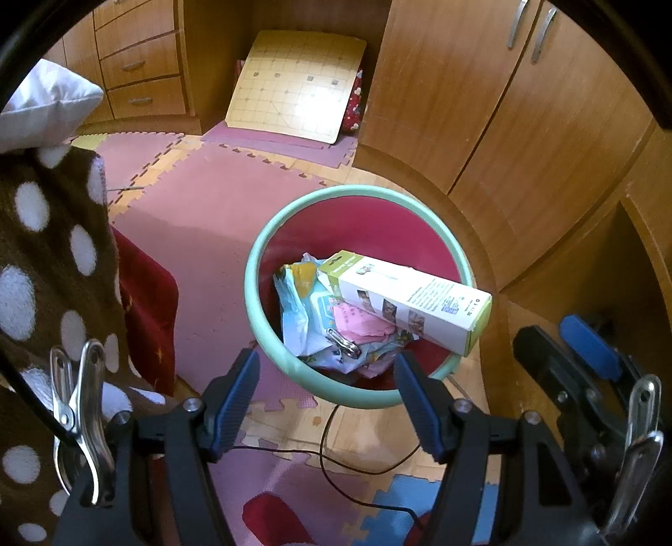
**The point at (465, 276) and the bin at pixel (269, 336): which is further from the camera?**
the point at (465, 276)

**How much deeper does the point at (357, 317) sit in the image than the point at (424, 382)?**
approximately 22.9cm

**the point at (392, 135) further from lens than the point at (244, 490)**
yes

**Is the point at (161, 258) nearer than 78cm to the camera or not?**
yes

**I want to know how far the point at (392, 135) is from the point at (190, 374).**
approximately 69.8cm

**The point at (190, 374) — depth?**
approximately 39.4cm

